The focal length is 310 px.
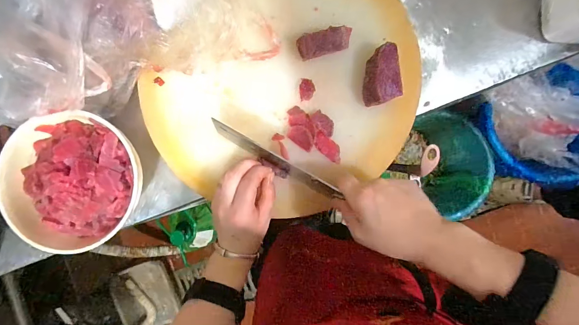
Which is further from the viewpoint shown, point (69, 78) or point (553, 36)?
point (553, 36)

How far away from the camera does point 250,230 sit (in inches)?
13.96

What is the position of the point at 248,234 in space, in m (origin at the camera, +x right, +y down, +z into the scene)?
(-0.048, 0.082, 0.356)

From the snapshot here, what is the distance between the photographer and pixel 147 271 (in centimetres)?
122.7

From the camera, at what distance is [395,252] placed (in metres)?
0.298

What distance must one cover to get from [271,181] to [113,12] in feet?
0.819

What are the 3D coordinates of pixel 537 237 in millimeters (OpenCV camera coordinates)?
(889, 268, 1168)

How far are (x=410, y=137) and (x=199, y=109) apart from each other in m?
0.890

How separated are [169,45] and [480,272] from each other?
378 millimetres

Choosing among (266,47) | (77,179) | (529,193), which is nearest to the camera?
(77,179)

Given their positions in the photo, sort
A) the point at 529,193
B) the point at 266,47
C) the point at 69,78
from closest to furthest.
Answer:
the point at 69,78
the point at 266,47
the point at 529,193

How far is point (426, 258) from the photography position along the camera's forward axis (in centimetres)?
28.2

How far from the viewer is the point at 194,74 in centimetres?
39.4

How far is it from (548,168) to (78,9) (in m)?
1.109

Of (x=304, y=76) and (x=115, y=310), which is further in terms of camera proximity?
(x=115, y=310)

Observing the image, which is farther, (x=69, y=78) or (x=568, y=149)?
(x=568, y=149)

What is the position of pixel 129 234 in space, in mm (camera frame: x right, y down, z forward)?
(-535, 238, 1019)

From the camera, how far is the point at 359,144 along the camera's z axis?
40.5cm

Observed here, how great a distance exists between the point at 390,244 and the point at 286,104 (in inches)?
8.21

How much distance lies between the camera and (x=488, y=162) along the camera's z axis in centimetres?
88.8

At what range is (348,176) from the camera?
339 mm

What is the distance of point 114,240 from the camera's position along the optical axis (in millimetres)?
982

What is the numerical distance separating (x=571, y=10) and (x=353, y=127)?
0.274m
